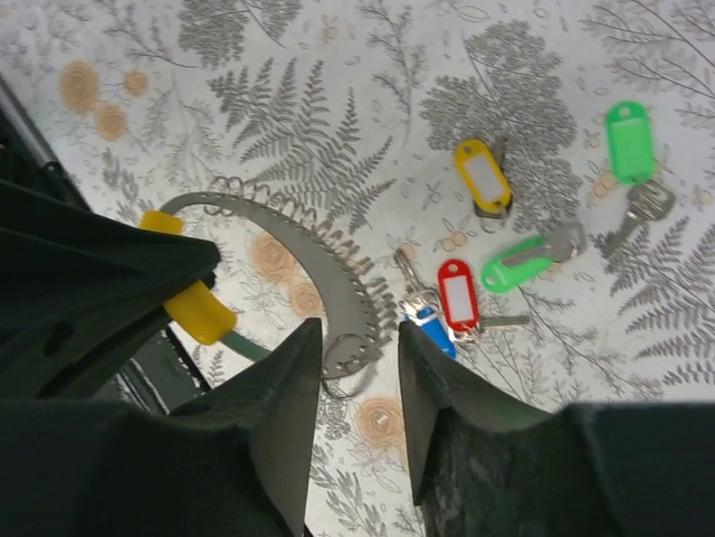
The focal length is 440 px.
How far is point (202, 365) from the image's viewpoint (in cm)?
35.4

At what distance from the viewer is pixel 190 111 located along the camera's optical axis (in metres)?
0.325

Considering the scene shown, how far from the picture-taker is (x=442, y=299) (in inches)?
11.60

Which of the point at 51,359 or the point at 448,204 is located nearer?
the point at 51,359

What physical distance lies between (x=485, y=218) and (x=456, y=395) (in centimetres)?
21.8

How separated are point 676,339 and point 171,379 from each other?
1.210 ft

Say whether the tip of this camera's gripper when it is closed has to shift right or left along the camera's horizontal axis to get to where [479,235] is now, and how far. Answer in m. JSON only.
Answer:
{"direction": "right", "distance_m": 0.078}

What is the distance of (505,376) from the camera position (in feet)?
0.964

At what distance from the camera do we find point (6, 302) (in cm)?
11.1

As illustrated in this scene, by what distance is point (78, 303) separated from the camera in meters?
0.113

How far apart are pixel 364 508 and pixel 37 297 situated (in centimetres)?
29.4

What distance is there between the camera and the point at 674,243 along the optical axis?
0.845 ft

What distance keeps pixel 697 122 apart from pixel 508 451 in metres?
0.290

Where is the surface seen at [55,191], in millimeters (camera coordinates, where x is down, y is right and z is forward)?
(-69, -259, 365)

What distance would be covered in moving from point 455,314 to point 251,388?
22.5 cm

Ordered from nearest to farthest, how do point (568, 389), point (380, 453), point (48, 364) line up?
point (48, 364) → point (568, 389) → point (380, 453)

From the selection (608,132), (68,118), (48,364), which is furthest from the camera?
(68,118)

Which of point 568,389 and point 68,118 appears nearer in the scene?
point 568,389

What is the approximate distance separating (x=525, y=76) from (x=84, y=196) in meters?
0.350

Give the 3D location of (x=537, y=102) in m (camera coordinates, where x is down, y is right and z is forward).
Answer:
(-0.105, 0.108, 0.265)

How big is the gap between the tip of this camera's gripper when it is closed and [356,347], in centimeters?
2.3

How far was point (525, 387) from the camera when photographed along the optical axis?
292 mm

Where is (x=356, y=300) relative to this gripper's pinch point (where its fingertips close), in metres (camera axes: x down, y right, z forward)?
(-0.007, -0.001, 0.040)

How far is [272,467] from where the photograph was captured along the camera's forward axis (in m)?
0.061

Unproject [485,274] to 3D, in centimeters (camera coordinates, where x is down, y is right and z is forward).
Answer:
(0.1, 7.9, 28.0)

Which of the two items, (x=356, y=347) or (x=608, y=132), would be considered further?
(x=608, y=132)

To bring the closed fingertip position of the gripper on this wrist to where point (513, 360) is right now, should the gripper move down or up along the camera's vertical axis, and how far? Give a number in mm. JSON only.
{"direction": "down", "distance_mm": 40}
